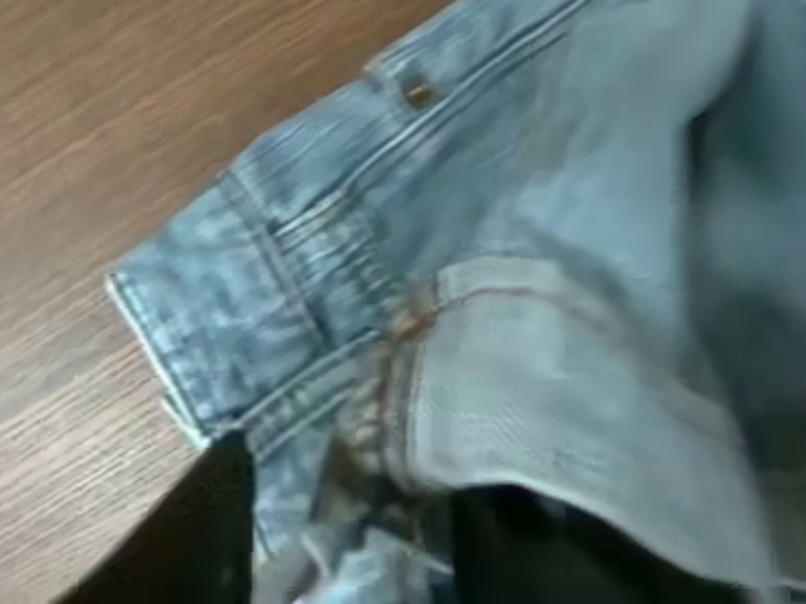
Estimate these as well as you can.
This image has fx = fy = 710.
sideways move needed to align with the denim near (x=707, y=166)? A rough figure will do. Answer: Right 3 inches
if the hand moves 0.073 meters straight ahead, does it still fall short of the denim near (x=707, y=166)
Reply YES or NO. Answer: YES
